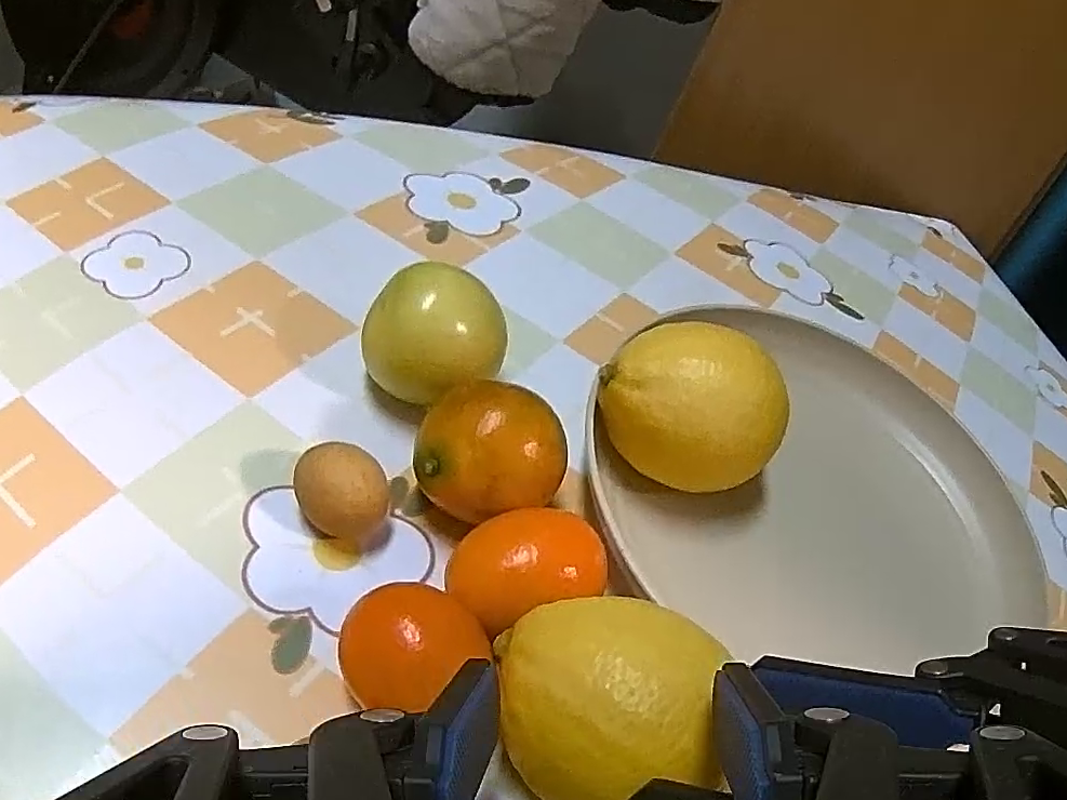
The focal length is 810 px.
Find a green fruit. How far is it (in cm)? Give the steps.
Pixel: (435, 330)
Endpoints: (362, 361), (497, 302)
Size in the image = sqrt((497 - 362)^2 + (361 - 302)^2) = 147 px
True size ≈ 4.7 cm
Depth = focal length * true size / size in the image = 810 * 4.7 / 147 = 25.9 cm
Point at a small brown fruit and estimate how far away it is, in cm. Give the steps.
Pixel: (339, 491)
Endpoints: (293, 475), (389, 507)
Size in the image = sqrt((389 - 293)^2 + (507 - 475)^2) = 101 px
True size ≈ 2.8 cm
Depth = focal length * true size / size in the image = 810 * 2.8 / 101 = 22.5 cm
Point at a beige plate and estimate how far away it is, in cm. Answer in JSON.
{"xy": [890, 537], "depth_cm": 29.9}
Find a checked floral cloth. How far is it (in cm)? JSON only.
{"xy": [26, 451], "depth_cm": 19.7}
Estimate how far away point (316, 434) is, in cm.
24.2
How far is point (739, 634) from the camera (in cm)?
24.7
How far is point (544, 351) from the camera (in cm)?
30.6
